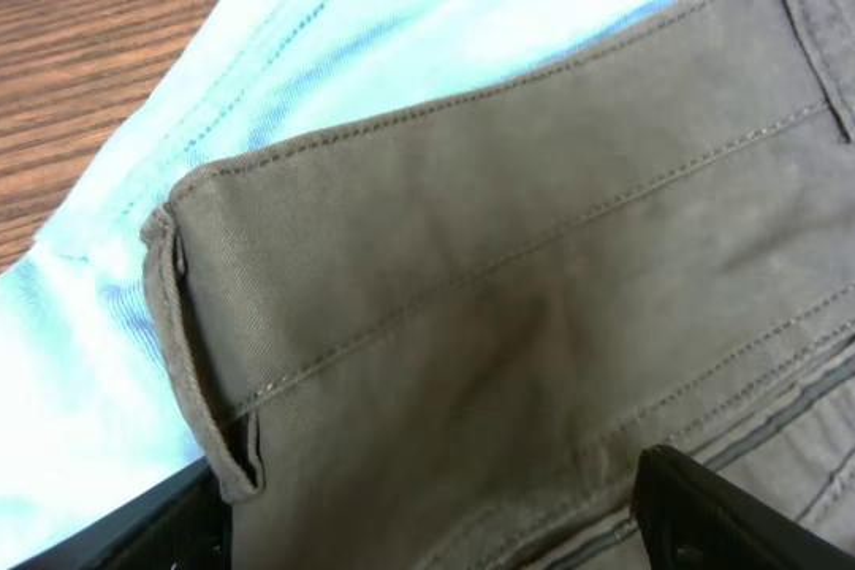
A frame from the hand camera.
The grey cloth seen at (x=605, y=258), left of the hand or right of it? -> right
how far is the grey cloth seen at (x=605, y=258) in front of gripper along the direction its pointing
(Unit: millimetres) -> 50 mm
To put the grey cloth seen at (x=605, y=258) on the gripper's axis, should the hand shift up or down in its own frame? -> up
